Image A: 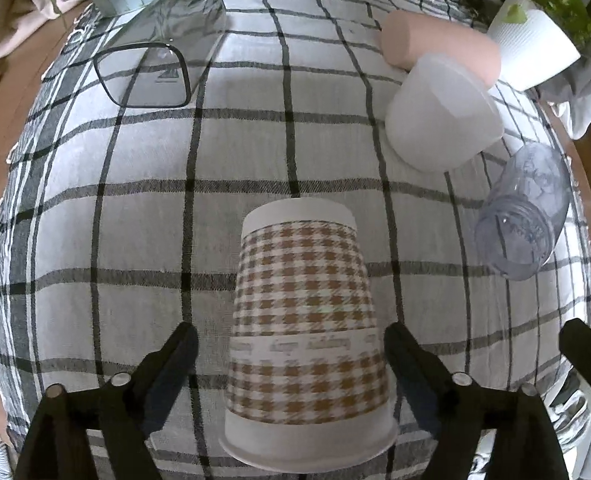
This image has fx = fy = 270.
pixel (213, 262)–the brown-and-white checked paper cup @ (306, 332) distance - 75 millimetres.
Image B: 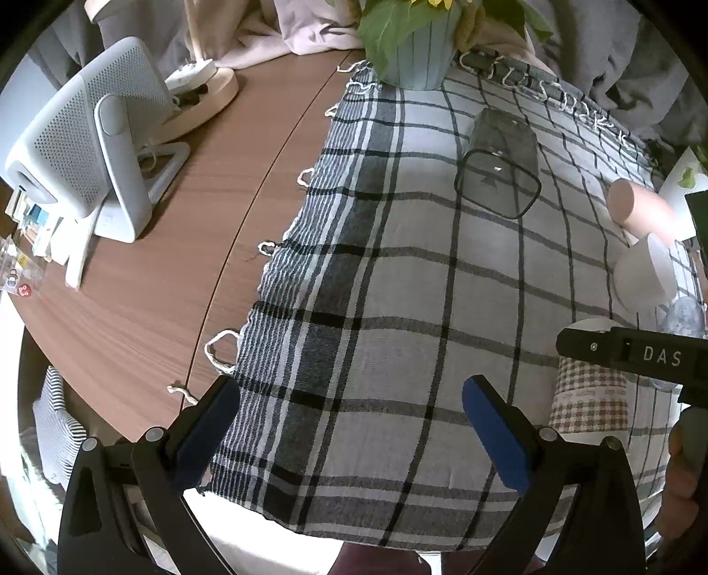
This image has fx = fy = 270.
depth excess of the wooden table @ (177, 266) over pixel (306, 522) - 66 millimetres.
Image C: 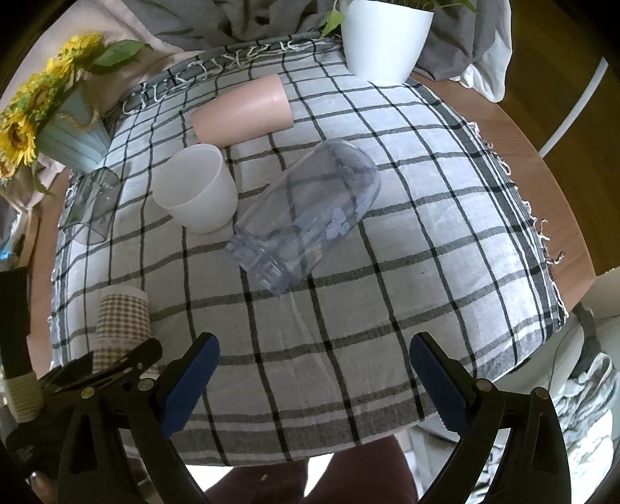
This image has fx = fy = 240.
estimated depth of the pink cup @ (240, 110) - 205 millimetres.
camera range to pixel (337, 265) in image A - 91 millimetres.
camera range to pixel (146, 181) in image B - 223 millimetres.
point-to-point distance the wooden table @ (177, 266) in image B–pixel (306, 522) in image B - 228 millimetres.
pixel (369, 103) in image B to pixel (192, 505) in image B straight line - 434 millimetres.
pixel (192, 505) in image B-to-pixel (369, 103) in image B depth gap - 113 millimetres.
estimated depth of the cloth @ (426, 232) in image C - 210 millimetres.
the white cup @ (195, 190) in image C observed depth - 161 millimetres.
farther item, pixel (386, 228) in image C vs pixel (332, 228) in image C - Pixel (386, 228) in image C.
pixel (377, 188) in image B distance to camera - 211 millimetres.
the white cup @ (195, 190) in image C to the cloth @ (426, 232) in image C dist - 206 millimetres.
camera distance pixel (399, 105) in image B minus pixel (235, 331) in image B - 70 millimetres.
